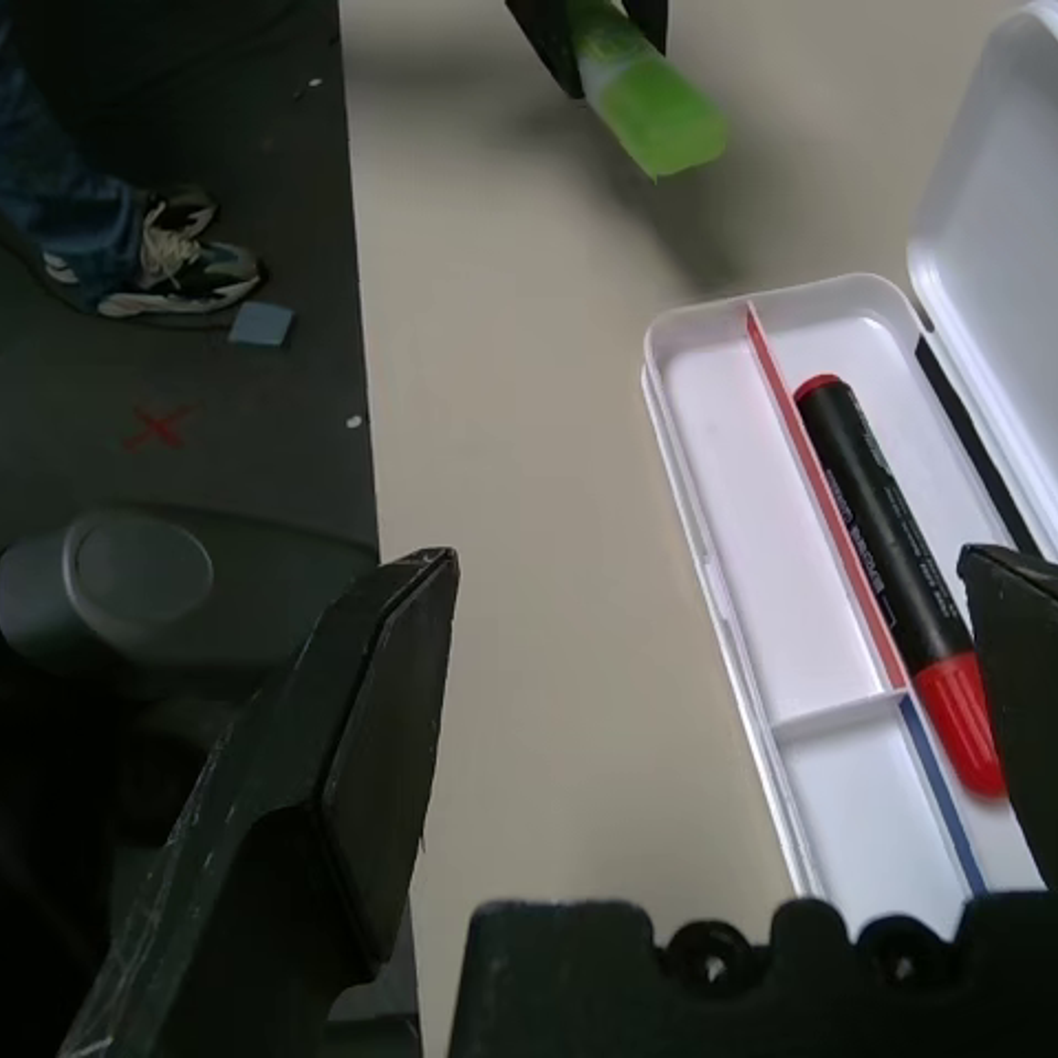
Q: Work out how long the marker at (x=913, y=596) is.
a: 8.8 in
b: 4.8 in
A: b
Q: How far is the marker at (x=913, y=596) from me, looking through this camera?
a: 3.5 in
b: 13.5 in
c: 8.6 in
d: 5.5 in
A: c
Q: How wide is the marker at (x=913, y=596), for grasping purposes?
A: 0.7 in
